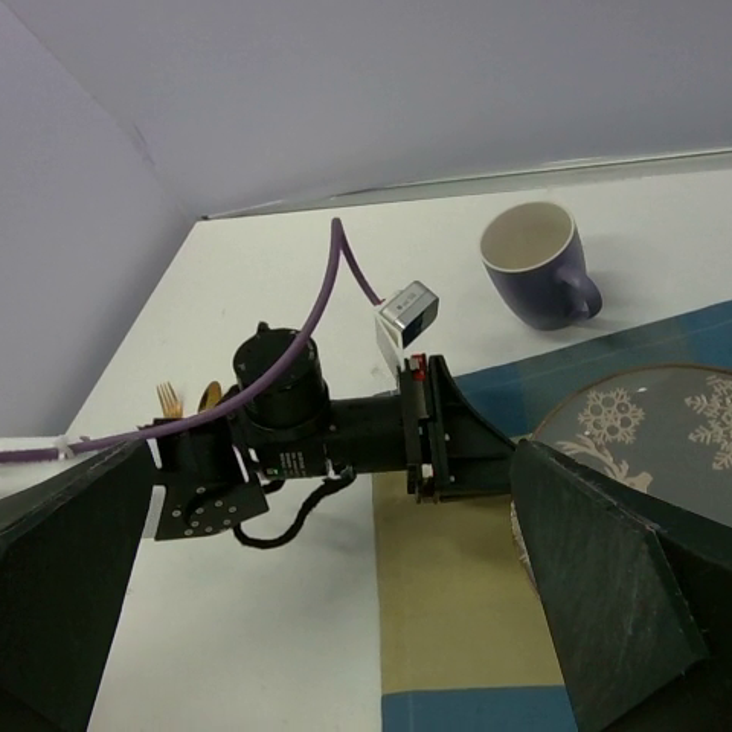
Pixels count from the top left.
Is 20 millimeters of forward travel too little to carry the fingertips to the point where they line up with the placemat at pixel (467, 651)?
Yes

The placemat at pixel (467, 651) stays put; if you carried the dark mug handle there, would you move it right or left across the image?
Left

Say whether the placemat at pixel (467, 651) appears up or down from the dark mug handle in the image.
Down

